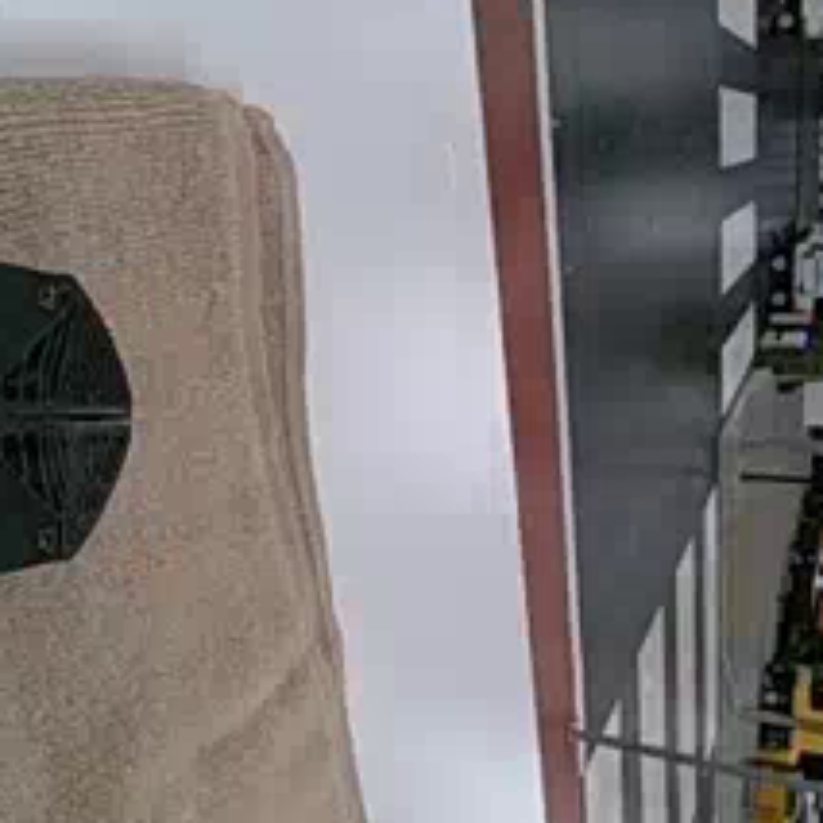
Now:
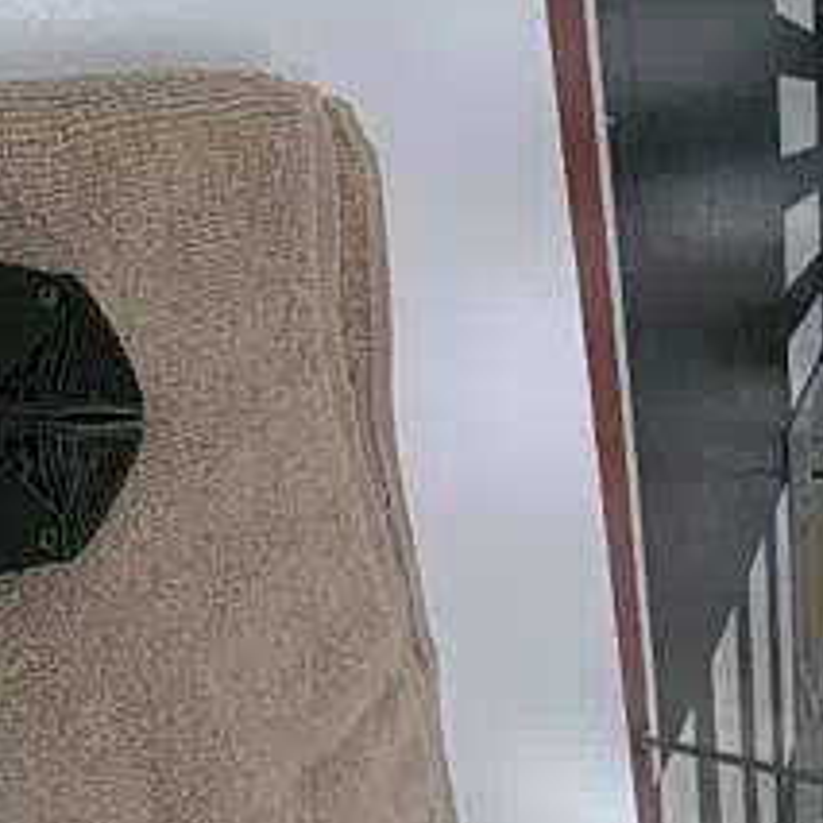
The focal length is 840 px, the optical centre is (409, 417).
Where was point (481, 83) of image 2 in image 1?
[380, 83]
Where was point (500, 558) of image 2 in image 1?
[388, 543]
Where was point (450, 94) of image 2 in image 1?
[346, 93]
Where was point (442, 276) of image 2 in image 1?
[333, 269]
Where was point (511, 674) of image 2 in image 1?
[398, 655]
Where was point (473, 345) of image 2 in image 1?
[365, 337]
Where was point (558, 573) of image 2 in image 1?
[450, 560]
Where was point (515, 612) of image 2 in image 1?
[403, 596]
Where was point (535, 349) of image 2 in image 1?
[430, 343]
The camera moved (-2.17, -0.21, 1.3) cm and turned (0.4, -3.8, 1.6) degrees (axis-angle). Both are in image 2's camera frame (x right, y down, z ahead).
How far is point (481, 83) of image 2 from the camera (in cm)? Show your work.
Match in image 1: (380, 83)
Lens distortion: small
Without the rotation = (380, 83) rotated by (-0.4, 3.8, -1.6) degrees = (427, 90)
Parallax in x = 427 - 481 = -54 px
Pixels from centre = 427 - 409 = 18 px
Depth = (focal length * move right - pixels from centre * move ahead) / parallax = (840 * (-2.17) - 18 * 1.3) / (-54) = (-1822.8 - 23.4) / (-54) = -1846.2 / (-54) = 34.2 cm
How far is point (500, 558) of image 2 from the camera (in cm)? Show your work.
Match in image 1: (388, 543)
Lens distortion: small
Without the rotation = (388, 543) rotated by (-0.4, 3.8, -1.6) degrees = (447, 549)
Parallax in x = 447 - 500 = -53 px
Pixels from centre = 447 - 409 = 38 px
Depth = (focal length * move right - pixels from centre * move ahead) / parallax = (840 * (-2.17) - 38 * 1.3) / (-53) = (-1822.8 - 49.4) / (-53) = -1872.2 / (-53) = 35.3 cm
